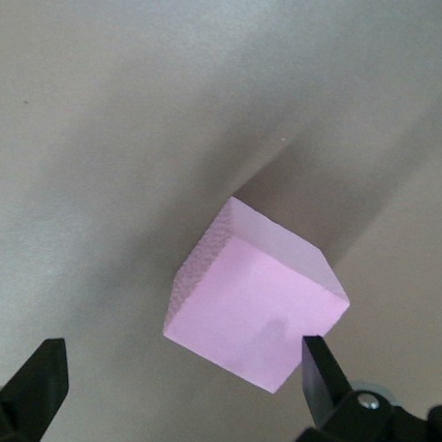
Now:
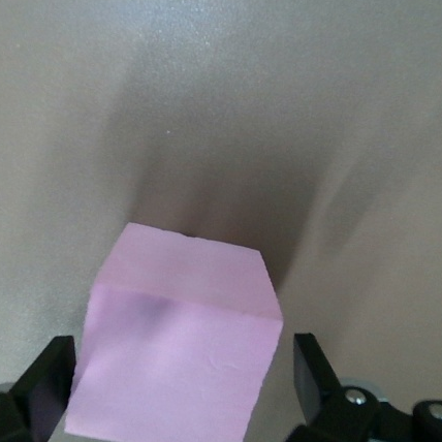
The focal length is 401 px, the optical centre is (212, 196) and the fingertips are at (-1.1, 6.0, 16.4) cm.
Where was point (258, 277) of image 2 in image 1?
[325, 267]
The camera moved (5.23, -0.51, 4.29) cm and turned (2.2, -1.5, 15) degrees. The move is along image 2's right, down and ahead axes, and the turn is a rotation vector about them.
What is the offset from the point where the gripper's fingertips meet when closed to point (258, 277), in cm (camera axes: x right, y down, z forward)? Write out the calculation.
In image 1: (325, 267)
Lens distortion: small
Without the rotation = (325, 267) rotated by (-2.2, 1.5, -15) degrees = (354, 250)
Parallax in x = 354 - 258 = 96 px
Pixels from centre = 354 - 212 = 142 px
Depth = (focal length * move right - pixels from centre * move ahead) / parallax = (401 * 5.23 - 142 * 4.29) / 96 = (2097.23 - 609.18) / 96 = 1488.05 / 96 = 15.5 cm
Right of the camera = (x - centre x) * depth / focal length = (258 - 212) * 15.5 / 401 = 1.8 cm
Down from the camera = (y - centre y) * depth / focal length = (277 - 196) * 15.5 / 401 = 3.1 cm
From the fingertips = (right, down, depth) - fingertips = (1.8, 3.1, 15.5) - (-1.1, 6.0, 16.4) = (2.9, -2.9, -0.9) cm
Would closing now pinch that exact spot? no
